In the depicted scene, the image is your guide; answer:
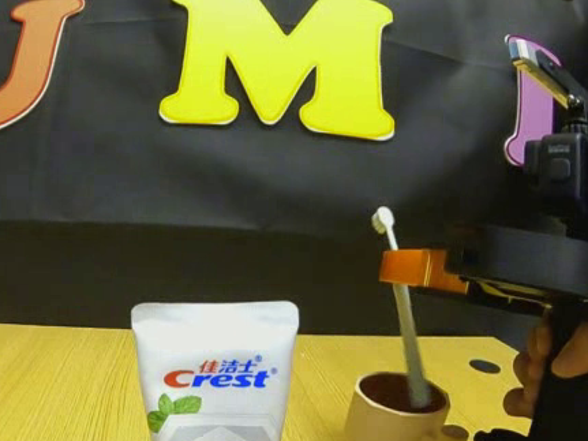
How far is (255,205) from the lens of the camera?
0.62 metres

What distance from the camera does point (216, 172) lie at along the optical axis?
1.999ft

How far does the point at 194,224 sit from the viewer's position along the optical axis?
597 millimetres

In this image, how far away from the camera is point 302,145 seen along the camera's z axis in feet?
2.10

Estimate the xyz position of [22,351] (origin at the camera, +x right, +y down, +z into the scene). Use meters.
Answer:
(-0.344, 0.174, 0.452)

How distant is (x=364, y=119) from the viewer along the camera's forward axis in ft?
2.16

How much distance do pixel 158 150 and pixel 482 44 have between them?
2.029 feet

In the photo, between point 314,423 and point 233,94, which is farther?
point 233,94

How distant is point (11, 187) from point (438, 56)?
721 mm

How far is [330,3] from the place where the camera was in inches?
25.46

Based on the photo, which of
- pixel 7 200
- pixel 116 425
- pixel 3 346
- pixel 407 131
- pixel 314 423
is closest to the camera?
pixel 116 425

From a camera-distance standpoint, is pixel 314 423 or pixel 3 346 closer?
pixel 314 423

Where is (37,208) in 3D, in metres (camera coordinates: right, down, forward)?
(-0.351, -0.037, 0.537)

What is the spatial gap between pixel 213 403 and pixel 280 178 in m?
0.55

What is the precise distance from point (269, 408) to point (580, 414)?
0.562 ft

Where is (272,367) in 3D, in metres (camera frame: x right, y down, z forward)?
(-0.005, 0.041, 0.103)

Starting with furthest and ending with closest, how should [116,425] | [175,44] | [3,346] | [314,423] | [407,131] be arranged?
[407,131] > [175,44] > [3,346] > [314,423] > [116,425]

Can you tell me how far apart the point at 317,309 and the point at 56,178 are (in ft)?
1.46

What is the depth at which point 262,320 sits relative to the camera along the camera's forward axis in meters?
0.11

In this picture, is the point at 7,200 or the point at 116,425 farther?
the point at 7,200

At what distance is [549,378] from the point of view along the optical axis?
18.9 cm

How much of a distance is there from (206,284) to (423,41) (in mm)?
599

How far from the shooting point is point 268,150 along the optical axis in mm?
628
